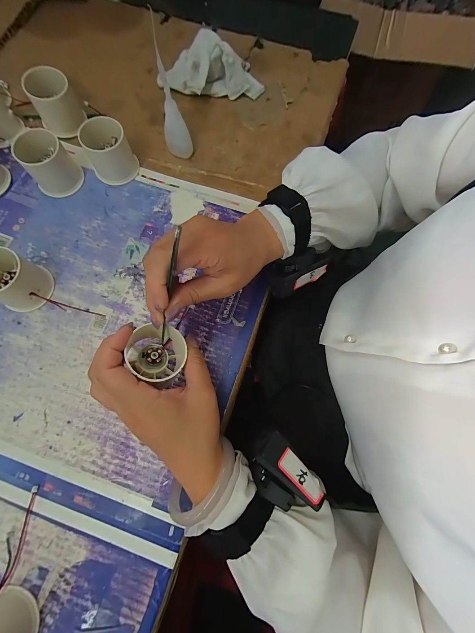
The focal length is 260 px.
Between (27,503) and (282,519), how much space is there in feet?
0.77

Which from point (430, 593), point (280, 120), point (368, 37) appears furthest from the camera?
point (368, 37)

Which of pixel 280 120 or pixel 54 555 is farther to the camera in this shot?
pixel 280 120

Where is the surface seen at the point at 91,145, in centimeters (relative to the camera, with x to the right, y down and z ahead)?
(-18.7, -21.9, 33.5)

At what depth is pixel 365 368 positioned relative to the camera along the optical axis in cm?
22.0

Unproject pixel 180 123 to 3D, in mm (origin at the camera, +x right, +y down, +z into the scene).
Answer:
(-70, -237, 322)

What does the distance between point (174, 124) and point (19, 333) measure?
0.30 m

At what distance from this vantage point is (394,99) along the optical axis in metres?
1.06

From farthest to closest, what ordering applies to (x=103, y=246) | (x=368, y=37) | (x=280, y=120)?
(x=368, y=37)
(x=280, y=120)
(x=103, y=246)

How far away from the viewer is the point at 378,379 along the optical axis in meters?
0.21

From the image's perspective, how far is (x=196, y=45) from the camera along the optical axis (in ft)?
1.15

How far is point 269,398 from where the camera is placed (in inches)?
12.95

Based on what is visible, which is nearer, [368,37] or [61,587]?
[61,587]

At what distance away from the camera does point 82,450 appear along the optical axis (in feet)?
0.85

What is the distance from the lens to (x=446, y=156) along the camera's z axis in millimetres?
235

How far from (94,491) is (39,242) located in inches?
11.16

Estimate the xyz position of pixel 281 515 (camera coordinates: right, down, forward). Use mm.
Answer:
(37, 164, 216)

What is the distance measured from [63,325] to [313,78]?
497 millimetres

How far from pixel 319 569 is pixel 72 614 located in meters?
0.21

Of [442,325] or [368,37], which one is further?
[368,37]

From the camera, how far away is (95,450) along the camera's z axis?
10.21 inches

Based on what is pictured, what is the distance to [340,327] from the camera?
249 millimetres

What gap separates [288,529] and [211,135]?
1.514 ft
